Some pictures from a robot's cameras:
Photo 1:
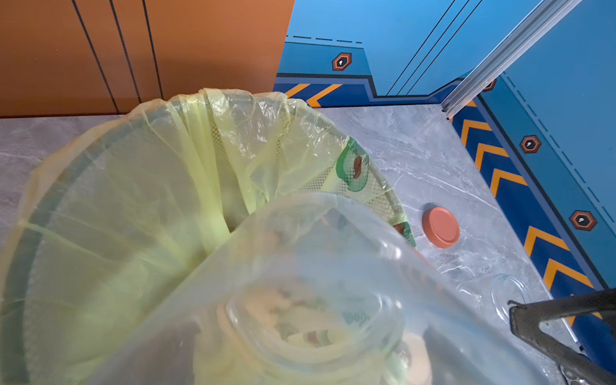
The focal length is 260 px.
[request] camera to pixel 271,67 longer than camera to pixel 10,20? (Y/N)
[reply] Y.
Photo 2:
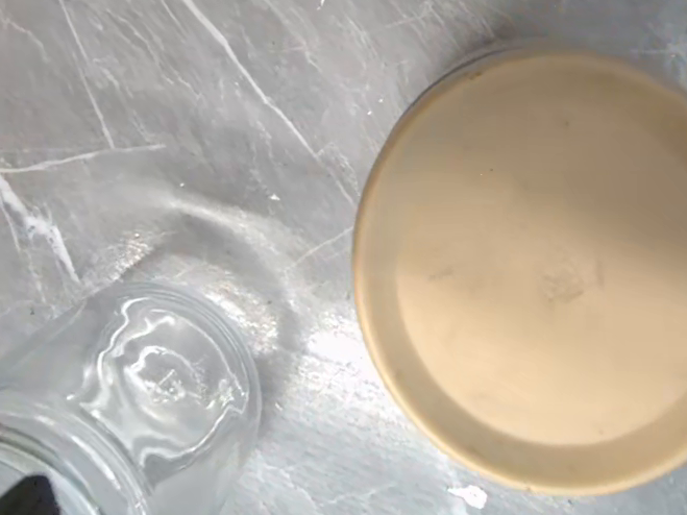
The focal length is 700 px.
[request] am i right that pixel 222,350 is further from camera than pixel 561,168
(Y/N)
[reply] Y.
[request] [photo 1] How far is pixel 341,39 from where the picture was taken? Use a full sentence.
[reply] Seen from the camera, pixel 341,39 lies at a depth of 19.2 in.
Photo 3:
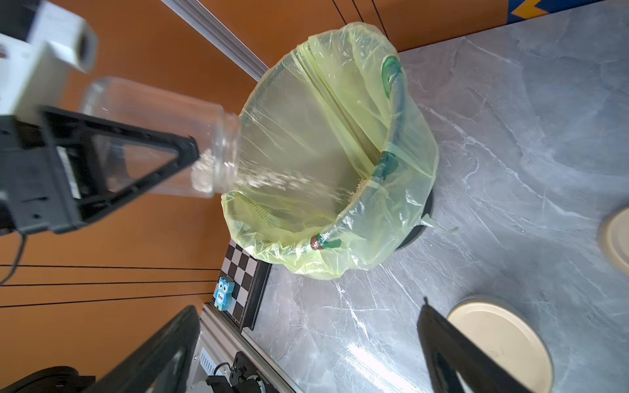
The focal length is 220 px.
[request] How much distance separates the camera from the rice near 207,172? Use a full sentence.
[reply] From the lens, the rice near 207,172 is about 7.7 in away.
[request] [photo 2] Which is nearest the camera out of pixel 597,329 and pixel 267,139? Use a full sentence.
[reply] In the comparison between pixel 597,329 and pixel 267,139, the closer to the camera is pixel 597,329.
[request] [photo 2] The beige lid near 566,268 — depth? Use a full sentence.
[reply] The z-distance from the camera to the beige lid near 566,268 is 5.4 in.
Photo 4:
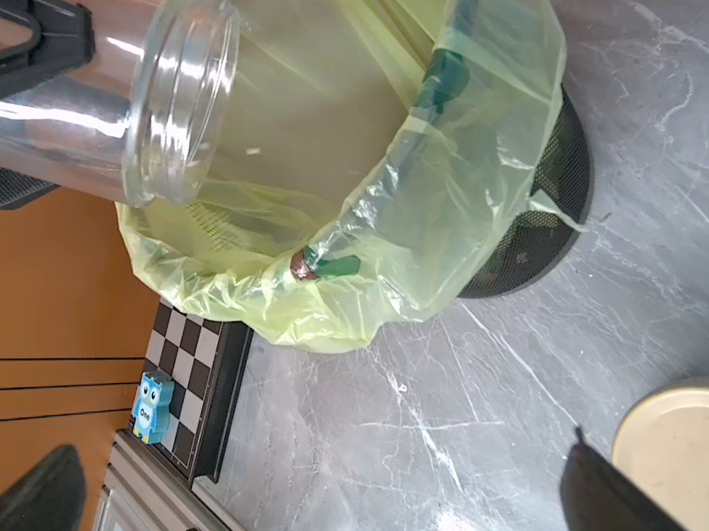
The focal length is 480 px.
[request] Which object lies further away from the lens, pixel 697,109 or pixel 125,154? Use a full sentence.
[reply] Between pixel 697,109 and pixel 125,154, the one lying at greater depth is pixel 697,109.
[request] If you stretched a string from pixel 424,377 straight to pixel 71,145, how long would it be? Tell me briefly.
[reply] The estimated distance from pixel 71,145 to pixel 424,377 is 14.0 in.
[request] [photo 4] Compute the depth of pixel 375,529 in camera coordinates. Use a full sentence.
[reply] From where the picture was taken, pixel 375,529 is about 18.2 in away.
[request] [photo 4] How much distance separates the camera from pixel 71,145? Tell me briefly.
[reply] Looking through the camera, pixel 71,145 is about 6.1 in away.
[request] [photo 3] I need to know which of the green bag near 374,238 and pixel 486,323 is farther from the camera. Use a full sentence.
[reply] Of the two, the green bag near 374,238 and pixel 486,323, the farther is pixel 486,323.
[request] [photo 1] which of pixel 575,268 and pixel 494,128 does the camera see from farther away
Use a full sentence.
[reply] Checking pixel 575,268 against pixel 494,128, the farther from the camera turns out to be pixel 494,128.
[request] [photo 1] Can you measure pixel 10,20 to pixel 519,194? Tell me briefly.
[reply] The estimated distance from pixel 519,194 to pixel 10,20 is 40.2 in.
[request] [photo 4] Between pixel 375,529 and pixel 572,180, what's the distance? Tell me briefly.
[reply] Going straight from pixel 375,529 to pixel 572,180 covers 12.8 in.
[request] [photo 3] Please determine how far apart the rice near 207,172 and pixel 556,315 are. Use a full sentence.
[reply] The distance separating the rice near 207,172 and pixel 556,315 is roughly 16.8 in.
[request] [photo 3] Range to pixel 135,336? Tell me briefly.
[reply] The photo places pixel 135,336 at a depth of 22.9 in.
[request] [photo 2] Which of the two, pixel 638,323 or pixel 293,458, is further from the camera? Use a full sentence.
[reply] Of pixel 638,323 and pixel 293,458, the more distant from the viewpoint is pixel 293,458.
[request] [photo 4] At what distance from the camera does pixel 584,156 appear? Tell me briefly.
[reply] In camera coordinates, pixel 584,156 has a depth of 14.7 in.
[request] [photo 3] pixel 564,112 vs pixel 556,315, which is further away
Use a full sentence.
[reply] Of pixel 564,112 and pixel 556,315, the camera is farther from pixel 564,112.
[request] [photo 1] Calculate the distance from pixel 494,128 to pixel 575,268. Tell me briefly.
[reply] The distance from pixel 494,128 to pixel 575,268 is 14.8 in.
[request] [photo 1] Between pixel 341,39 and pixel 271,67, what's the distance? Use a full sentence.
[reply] A string stretched from pixel 341,39 to pixel 271,67 would measure 5.6 in.
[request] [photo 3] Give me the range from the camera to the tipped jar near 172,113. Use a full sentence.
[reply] Along the camera's viewing axis, the tipped jar near 172,113 is 7.1 in out.
